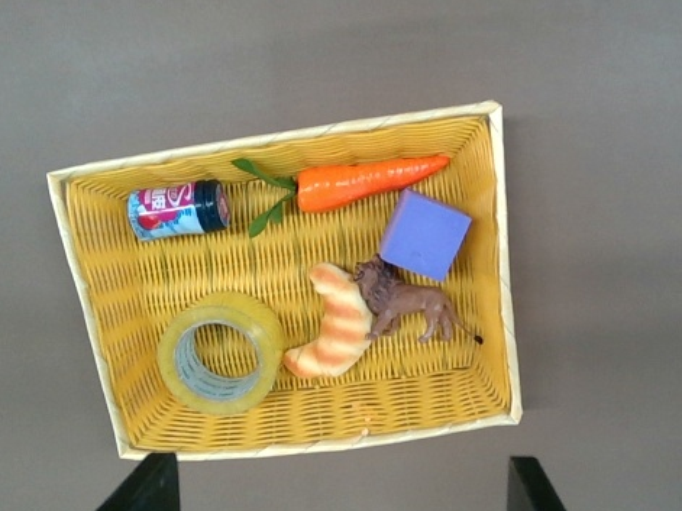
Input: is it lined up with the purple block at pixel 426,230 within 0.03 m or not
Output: No.
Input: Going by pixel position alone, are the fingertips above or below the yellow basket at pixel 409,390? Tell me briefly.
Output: The fingertips appear below the yellow basket at pixel 409,390 in the camera image.
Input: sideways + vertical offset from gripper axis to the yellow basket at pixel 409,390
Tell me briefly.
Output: Shift 0.038 m right and 0.109 m down.
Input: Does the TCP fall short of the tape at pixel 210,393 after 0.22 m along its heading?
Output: Yes.
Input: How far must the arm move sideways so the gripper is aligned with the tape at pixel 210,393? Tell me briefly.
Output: It's 0.155 m left.
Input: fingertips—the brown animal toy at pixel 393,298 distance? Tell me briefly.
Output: Distance is 0.362 m.
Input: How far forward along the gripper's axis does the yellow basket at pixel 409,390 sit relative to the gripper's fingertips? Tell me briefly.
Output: Something like 0.385 m.
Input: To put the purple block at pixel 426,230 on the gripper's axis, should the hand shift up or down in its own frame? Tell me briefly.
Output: It's up in the gripper's frame.
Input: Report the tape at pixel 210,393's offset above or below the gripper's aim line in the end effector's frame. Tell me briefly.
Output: Move the gripper 0.106 m down.
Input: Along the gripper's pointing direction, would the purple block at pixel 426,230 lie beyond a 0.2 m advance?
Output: Yes.
